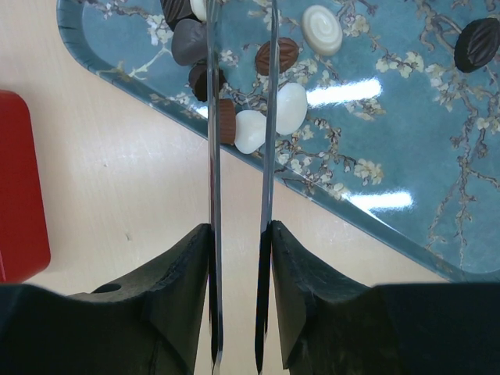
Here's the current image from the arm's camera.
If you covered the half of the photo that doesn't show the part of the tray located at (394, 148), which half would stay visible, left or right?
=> right
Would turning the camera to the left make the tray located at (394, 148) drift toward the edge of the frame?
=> yes
